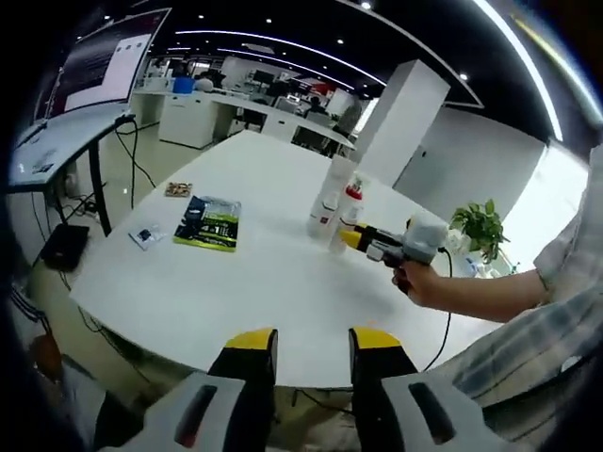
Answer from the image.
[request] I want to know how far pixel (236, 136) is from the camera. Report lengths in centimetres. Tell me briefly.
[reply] Relative to the camera, pixel (236, 136) sits at a depth of 82.8 centimetres.
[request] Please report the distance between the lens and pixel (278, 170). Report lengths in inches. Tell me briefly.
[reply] The depth of pixel (278, 170) is 26.5 inches.
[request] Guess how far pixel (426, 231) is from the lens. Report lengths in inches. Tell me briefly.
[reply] The depth of pixel (426, 231) is 11.4 inches.
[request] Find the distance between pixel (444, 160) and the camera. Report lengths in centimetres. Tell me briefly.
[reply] The estimated depth of pixel (444, 160) from the camera is 252.5 centimetres.
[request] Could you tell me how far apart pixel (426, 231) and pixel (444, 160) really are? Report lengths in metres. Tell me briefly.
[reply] The segment joining pixel (426, 231) and pixel (444, 160) has a length of 3.245 metres.
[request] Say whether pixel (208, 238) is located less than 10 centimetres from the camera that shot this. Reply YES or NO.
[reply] NO
